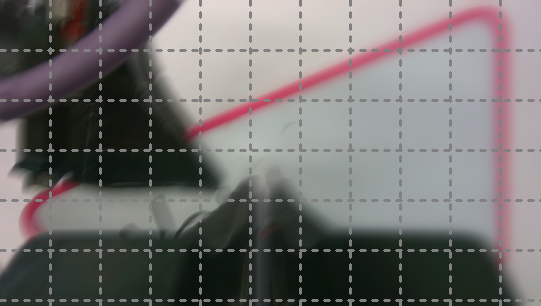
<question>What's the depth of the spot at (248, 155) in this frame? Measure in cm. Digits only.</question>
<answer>18.9</answer>
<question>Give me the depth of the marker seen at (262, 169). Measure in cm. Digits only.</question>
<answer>17.9</answer>
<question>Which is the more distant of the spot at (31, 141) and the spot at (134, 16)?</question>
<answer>spot at (31, 141)</answer>
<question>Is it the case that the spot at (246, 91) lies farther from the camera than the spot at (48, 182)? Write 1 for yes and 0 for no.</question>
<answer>1</answer>
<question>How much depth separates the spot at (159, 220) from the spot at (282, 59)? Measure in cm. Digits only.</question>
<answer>21.4</answer>
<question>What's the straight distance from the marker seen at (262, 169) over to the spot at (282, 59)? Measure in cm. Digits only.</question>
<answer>27.8</answer>
